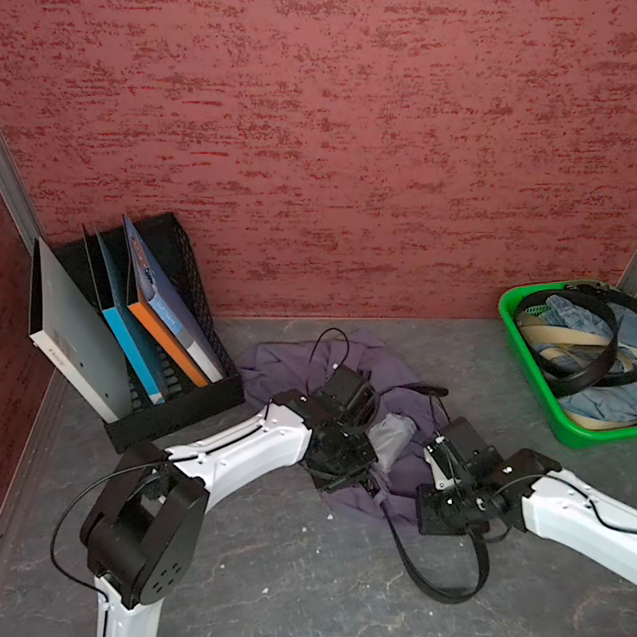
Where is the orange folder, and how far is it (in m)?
(157, 334), 0.896 m
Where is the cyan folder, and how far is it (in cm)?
(131, 333), 86.4 cm
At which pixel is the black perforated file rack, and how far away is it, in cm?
(143, 276), 88.0 cm
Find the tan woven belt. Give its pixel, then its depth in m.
(528, 323), 1.147 m
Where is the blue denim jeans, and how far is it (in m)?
(608, 361), 0.988 m
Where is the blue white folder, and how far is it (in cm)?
(155, 282), 85.1 cm
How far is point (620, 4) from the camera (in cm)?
78.6
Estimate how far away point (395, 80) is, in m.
0.86
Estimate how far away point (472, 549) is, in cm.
87.6
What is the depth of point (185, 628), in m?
0.83
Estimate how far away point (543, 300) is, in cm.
113.6
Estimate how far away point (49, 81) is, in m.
0.88
